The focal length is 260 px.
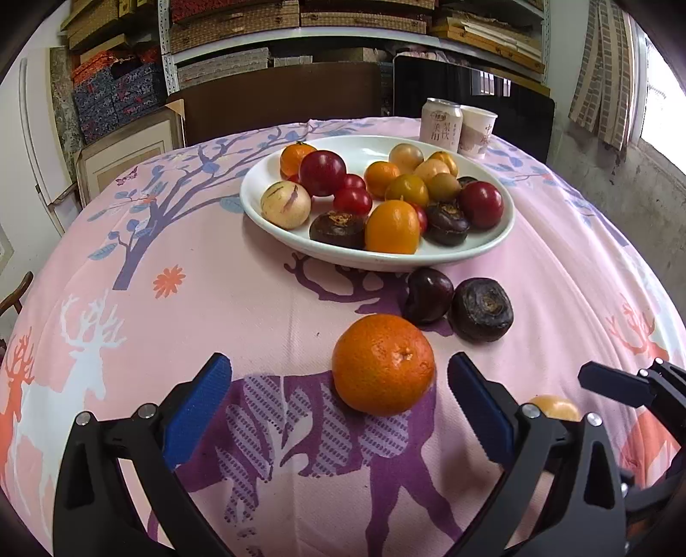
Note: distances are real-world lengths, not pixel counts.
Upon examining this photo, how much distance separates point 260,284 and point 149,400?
11.1cm

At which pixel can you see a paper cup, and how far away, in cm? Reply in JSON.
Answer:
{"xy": [478, 132], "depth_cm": 33.1}

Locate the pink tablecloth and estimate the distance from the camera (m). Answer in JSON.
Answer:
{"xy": [240, 299], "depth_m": 0.170}

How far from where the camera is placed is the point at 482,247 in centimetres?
14.9

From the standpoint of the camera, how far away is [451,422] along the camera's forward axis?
114mm

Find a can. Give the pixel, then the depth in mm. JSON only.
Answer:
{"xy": [441, 124], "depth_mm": 319}

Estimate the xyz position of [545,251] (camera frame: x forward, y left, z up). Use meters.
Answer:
(0.202, -0.205, 0.031)

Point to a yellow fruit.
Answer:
(554,407)

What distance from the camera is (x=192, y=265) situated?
19.4cm

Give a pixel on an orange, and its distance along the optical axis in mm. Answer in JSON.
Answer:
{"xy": [383, 364], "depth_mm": 102}

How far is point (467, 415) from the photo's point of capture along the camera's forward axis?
0.087m

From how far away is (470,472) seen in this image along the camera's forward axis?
9.4 centimetres

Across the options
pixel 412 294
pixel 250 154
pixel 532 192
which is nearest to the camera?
pixel 412 294

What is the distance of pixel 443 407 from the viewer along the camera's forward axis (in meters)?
0.121

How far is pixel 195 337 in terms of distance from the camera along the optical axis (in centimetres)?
15.0

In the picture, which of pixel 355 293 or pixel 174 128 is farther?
pixel 174 128

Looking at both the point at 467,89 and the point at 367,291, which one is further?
the point at 467,89

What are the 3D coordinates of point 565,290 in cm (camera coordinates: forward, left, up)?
(16.8, -19.9, -0.7)

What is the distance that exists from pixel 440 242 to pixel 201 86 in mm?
1136

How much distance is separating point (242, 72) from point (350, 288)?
1132 mm

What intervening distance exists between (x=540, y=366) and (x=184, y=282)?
264 mm

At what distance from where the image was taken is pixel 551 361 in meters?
0.129

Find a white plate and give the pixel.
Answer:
(257, 191)
